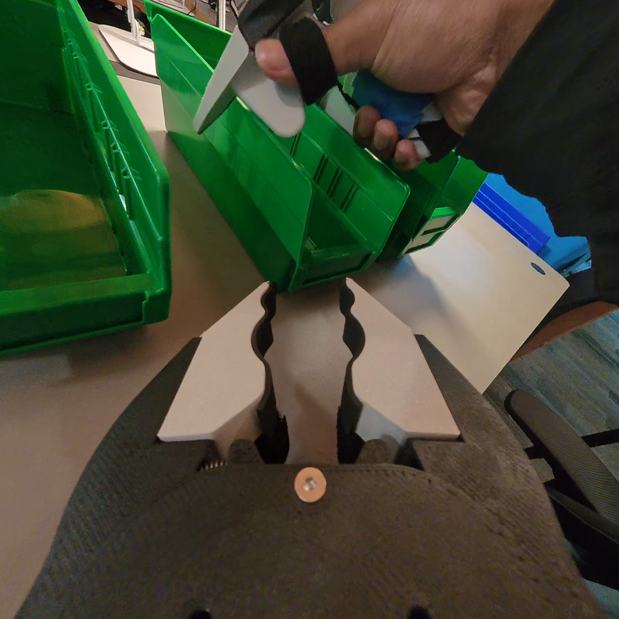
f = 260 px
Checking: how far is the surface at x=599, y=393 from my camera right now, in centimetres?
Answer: Its depth is about 208.8 cm.
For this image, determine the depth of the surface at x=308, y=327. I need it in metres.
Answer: Roughly 0.215 m.
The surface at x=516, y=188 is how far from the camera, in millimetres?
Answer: That's 162 mm.
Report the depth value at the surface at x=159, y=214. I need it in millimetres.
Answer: Around 110 mm.
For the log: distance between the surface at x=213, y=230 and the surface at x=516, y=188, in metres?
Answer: Roughly 0.232 m in a straight line.
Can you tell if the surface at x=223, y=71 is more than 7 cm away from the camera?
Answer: Yes
